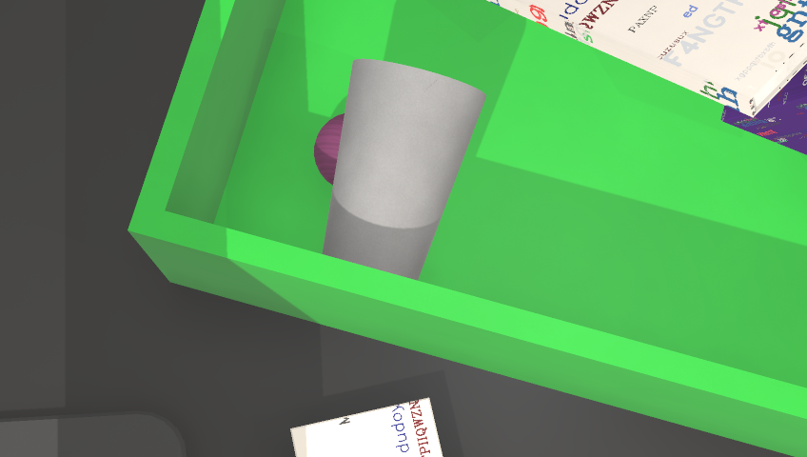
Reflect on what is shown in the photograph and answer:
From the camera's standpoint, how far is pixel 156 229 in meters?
0.625

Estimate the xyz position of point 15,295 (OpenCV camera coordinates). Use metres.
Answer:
(-0.212, 0.037, 0.740)

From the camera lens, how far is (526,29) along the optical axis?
77.5 centimetres

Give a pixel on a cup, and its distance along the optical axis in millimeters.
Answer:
(397, 164), 658 millimeters

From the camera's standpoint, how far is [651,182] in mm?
753

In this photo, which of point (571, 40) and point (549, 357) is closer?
point (549, 357)

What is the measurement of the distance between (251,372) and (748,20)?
317 mm

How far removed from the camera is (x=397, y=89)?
65.7cm

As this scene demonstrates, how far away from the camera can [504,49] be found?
77.2 cm

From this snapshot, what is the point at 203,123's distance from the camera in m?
0.656

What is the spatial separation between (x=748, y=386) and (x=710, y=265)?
0.469 ft

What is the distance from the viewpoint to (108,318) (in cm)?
73.7

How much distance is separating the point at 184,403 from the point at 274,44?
0.209 metres

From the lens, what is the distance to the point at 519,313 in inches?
24.28

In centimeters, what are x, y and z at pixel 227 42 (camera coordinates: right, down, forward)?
(-8.6, -9.1, 66.2)

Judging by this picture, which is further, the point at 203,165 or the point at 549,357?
the point at 203,165

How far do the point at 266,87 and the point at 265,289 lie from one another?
0.465ft

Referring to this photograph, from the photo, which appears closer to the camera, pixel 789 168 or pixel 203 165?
pixel 203 165
